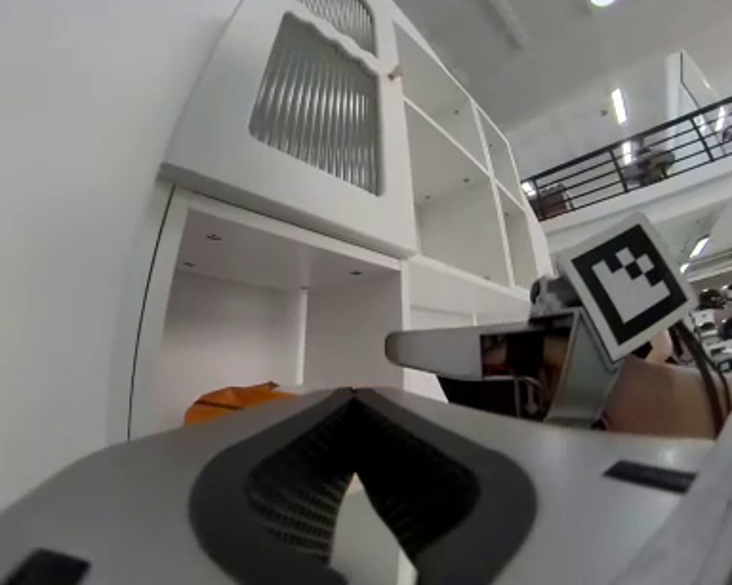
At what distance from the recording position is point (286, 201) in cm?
24.2

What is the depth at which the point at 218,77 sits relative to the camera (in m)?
0.191

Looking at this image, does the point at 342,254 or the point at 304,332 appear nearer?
the point at 342,254

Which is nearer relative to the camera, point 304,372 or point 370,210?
point 370,210

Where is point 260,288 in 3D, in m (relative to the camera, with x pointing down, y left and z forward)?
(-0.004, 0.174, 0.455)

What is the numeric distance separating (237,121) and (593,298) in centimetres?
29.0

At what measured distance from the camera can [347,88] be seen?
31.6 cm

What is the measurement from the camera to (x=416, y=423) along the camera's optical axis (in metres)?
0.084

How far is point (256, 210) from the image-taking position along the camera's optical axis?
0.785ft

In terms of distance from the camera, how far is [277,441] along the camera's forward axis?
0.073 metres

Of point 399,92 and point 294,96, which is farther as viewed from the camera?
point 399,92

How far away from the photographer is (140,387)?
15.9cm

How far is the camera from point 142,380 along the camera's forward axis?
6.30 inches

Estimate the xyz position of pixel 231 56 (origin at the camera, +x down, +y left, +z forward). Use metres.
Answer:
(-0.225, 0.125, 0.200)

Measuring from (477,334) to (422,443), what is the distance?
12.0cm

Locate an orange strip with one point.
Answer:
[231, 403]

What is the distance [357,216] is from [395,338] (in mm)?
149

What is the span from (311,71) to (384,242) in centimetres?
22.8
